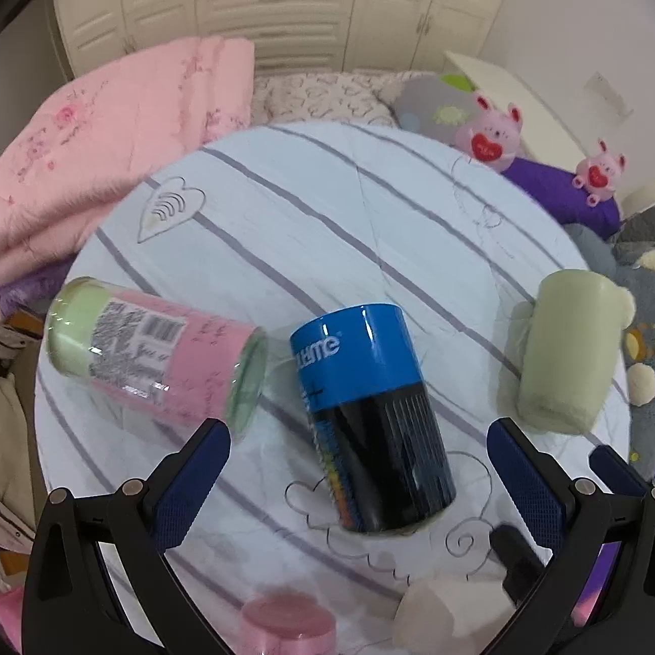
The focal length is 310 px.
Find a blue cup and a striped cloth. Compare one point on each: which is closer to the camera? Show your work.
Blue cup: at (376, 431), depth ≈ 12.9 cm
Striped cloth: at (311, 219), depth ≈ 22.7 cm
Depths: 12.9 < 22.7
Answer: blue cup
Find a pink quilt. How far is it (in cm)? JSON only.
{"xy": [124, 142], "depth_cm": 44.5}
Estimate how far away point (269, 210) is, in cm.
22.4
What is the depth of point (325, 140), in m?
0.258
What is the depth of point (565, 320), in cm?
17.2
